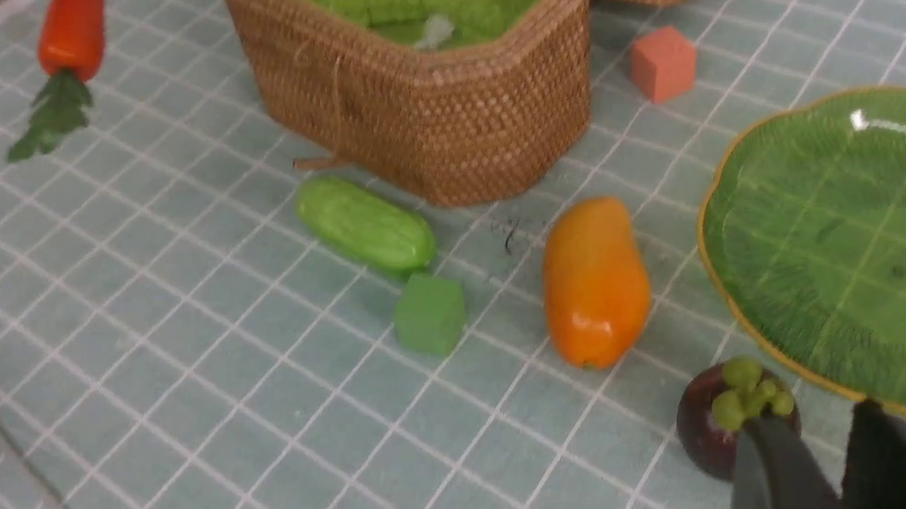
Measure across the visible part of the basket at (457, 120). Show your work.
Actual size ~ 25.5 cm
Edges: (249, 61), (589, 81)
Size in pixels = sqrt((589 - 249)**2 + (81 - 61)**2) = 341 px
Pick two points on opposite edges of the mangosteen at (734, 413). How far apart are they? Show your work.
Actual size ~ 6.4 cm
Edges: (684, 448), (781, 381)
Size in pixels = sqrt((781 - 684)**2 + (448 - 381)**2) = 118 px
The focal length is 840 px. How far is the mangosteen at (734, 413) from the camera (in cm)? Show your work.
Distance = focal length * actual size / size in pixels = 840 * 6.4 / 118 = 45.6 cm
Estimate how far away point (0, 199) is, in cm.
68.8
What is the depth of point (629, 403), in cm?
50.5
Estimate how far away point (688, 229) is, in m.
0.581
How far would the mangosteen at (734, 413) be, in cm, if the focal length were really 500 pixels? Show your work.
Distance = focal length * actual size / size in pixels = 500 * 6.4 / 118 = 27.1 cm
